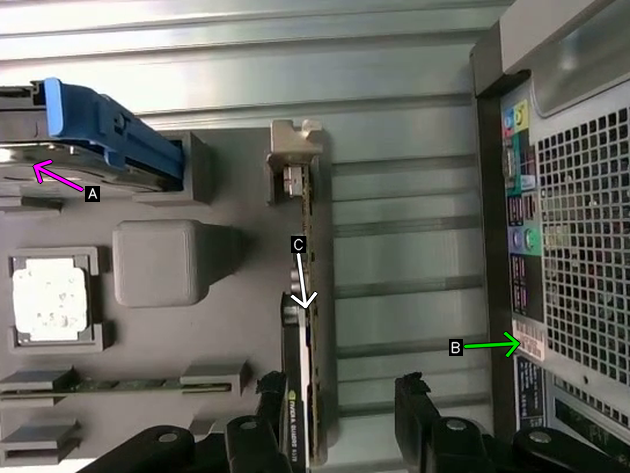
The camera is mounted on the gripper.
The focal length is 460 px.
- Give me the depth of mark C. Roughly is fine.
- About 0.22 m.
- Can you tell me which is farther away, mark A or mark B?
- Mark B.
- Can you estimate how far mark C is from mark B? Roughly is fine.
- About 0.15 m.
